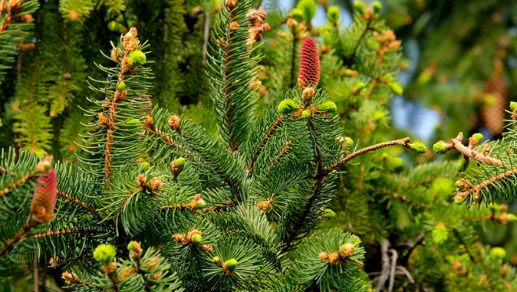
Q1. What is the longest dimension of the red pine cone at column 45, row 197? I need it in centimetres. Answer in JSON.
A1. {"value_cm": 4.0}

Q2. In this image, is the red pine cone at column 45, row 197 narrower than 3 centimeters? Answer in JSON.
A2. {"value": true}

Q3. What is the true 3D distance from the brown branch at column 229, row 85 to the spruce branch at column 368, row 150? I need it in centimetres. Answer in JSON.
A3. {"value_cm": 15.2}

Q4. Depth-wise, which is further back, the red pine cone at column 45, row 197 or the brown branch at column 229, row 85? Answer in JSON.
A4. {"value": "brown branch"}

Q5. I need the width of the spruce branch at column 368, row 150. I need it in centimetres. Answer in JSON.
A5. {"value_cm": 0.4}

